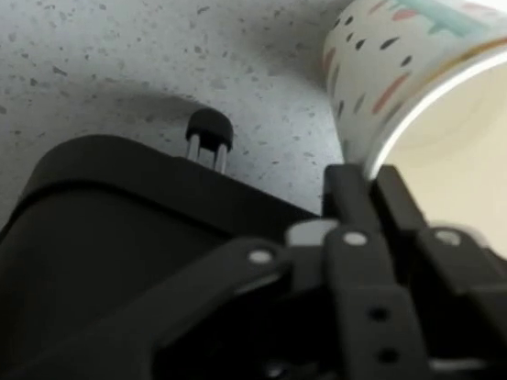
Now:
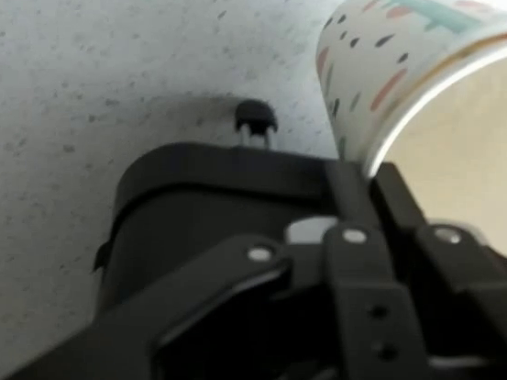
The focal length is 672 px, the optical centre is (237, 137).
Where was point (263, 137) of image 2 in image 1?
[213, 153]
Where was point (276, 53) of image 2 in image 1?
[249, 67]
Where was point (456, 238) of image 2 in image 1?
on the gripper
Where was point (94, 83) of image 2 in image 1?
[45, 45]
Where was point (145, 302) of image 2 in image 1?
on the gripper
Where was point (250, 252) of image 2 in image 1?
on the gripper
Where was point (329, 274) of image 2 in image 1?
on the gripper
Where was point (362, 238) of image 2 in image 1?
on the gripper
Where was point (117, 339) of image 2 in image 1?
on the gripper
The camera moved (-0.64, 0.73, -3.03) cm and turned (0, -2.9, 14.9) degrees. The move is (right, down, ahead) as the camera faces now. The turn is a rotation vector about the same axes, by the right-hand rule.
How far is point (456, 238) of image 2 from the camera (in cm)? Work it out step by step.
In image 1: it moves with the camera, so can't triangulate
Estimated depth ≈ 12.7 cm
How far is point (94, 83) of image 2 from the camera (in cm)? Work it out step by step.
In image 1: (45, 45)
Lens distortion: small
Corrected for the turn = (45, 45) rotated by (0, 2.9, -14.9) degrees = (64, 94)
Shift in x = 64 - 94 = -30 px
Pixels from centre = 64 - 237 = -173 px
Depth = (focal length * move right - pixels from centre * move ahead) / shift = (672 * (-0.64) - (-173) * (-3.03)) / (-30) = (-430.08 - 524.19) / (-30) = -954.27 / (-30) = 31.8 cm
